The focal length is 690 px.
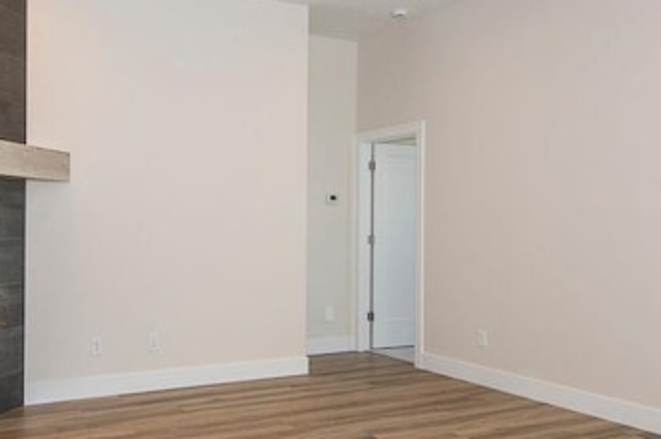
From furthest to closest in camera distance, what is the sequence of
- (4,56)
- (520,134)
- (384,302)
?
(384,302)
(520,134)
(4,56)

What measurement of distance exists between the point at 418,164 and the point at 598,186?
5.85 feet

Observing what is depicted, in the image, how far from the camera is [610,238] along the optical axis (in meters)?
4.63

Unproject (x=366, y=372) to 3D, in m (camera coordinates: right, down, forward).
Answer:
(0.30, 1.31, 5.98)

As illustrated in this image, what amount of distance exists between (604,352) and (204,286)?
287 centimetres

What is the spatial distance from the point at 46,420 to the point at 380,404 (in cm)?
224

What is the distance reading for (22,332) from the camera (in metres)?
4.60

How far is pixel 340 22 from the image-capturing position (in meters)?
6.30

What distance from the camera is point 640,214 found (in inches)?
175

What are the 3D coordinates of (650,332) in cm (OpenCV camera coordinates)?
(194, 69, 440)

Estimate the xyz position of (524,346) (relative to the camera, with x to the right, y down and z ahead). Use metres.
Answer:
(1.41, 0.93, 5.22)

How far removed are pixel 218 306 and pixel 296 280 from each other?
73cm

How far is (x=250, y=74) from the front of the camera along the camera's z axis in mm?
5600

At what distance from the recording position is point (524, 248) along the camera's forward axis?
5235 millimetres

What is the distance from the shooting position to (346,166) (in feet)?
22.8

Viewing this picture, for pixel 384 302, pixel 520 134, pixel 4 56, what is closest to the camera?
pixel 4 56

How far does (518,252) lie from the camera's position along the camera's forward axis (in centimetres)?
528

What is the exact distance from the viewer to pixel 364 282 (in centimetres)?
696

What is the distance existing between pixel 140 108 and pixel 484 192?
274cm

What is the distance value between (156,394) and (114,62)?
8.08 feet

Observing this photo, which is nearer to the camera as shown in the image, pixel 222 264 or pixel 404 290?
pixel 222 264

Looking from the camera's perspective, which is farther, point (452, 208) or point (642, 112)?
point (452, 208)

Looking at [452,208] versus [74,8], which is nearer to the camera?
[74,8]
